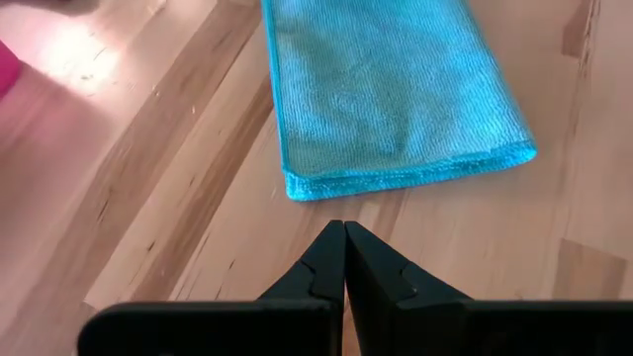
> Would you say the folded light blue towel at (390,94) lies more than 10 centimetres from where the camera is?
Yes
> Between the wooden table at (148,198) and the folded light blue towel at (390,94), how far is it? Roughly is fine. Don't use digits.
Sixteen centimetres
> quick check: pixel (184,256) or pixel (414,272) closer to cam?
Pixel (414,272)
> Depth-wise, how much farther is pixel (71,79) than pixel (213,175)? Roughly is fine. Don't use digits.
Four centimetres
